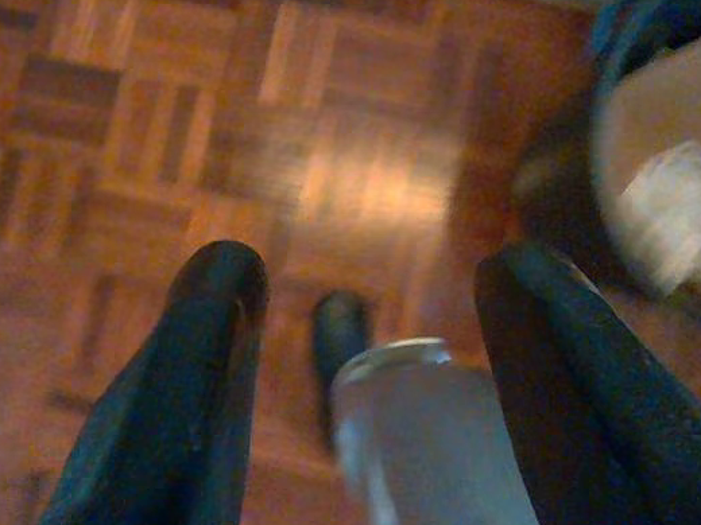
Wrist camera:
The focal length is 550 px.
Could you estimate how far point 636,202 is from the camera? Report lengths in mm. Depth: 495 mm.
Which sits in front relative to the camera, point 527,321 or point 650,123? That's point 527,321.
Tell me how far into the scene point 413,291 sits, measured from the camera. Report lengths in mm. Around 637 mm.
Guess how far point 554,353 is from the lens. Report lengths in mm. Around 73 mm.
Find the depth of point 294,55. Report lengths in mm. The depth is 632 mm.
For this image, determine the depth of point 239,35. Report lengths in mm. I'd say 631 mm.
